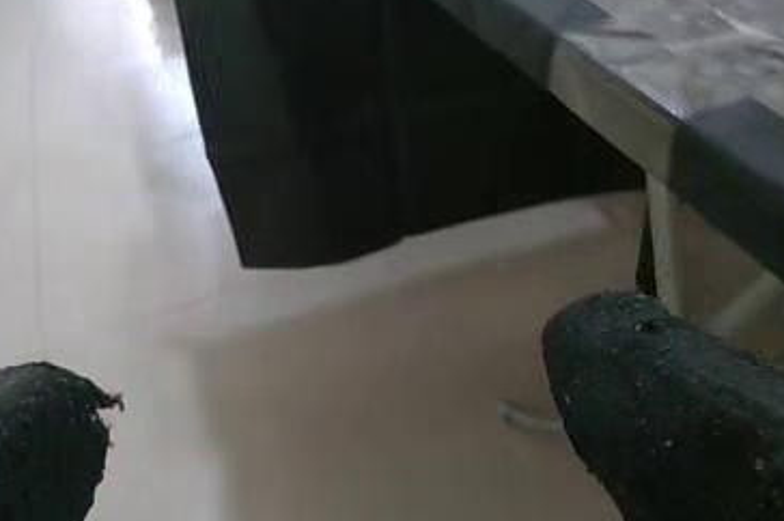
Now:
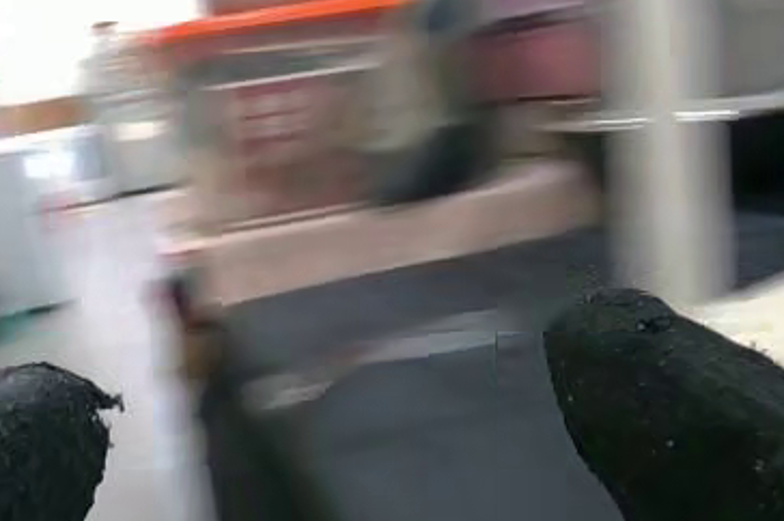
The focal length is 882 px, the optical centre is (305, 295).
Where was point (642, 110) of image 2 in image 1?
out of view
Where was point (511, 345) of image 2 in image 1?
out of view
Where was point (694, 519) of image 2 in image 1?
on the gripper
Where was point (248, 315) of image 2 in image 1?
out of view
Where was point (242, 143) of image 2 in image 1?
out of view
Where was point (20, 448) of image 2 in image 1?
on the gripper
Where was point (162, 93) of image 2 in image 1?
out of view
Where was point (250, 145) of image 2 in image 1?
out of view
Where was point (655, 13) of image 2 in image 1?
out of view
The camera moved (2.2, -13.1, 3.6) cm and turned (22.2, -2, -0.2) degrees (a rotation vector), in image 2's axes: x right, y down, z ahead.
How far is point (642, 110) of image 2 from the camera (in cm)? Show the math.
Same point in image 1: out of view, so can't triangulate
Estimated depth ~ 42.7 cm
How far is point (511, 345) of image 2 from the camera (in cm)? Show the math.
Same point in image 1: out of view, so can't triangulate
Estimated depth ~ 55.9 cm
